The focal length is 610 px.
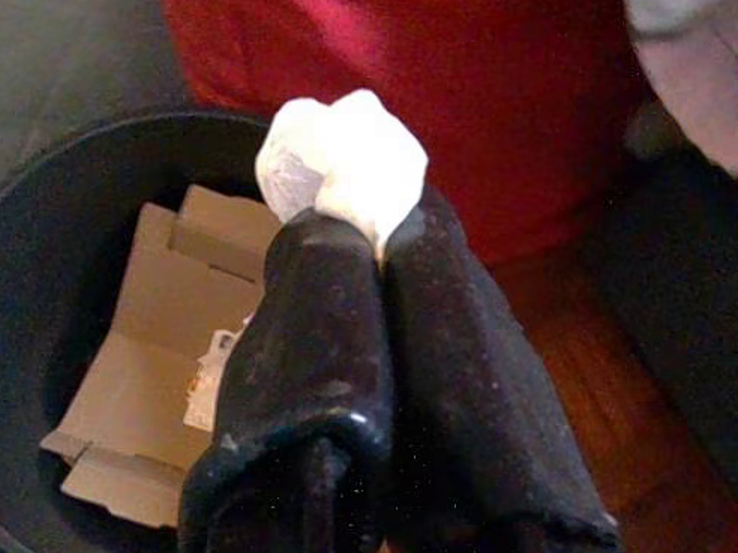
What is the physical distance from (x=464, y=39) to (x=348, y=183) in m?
0.300

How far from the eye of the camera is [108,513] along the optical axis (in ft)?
1.278

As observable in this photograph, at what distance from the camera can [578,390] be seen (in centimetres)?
63.3

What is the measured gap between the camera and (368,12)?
313mm

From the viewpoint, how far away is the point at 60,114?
1.511 ft

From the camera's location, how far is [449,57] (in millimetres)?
356

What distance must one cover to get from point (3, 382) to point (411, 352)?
1.351ft

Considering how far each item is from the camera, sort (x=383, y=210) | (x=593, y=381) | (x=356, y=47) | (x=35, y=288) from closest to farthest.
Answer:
(x=383, y=210)
(x=356, y=47)
(x=35, y=288)
(x=593, y=381)

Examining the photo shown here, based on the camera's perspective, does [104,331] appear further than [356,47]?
Yes

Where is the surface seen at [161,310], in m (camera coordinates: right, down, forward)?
(-0.167, 0.028, 0.476)

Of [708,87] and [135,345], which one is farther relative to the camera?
[135,345]

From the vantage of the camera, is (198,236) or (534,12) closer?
(534,12)

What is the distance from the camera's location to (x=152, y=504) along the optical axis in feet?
1.312

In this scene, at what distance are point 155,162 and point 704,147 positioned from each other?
1.156 feet

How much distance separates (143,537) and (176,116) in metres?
0.274

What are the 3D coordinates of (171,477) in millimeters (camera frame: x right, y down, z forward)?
(-142, 145, 423)

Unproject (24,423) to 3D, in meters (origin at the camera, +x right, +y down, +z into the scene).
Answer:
(-0.232, 0.099, 0.393)

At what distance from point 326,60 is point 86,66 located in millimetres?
206

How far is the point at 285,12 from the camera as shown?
1.016ft

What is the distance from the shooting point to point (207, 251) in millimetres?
464

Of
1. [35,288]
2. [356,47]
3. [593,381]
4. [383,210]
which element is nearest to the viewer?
[383,210]

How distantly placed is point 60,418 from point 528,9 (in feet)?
1.332

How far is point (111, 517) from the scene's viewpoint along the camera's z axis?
15.29 inches
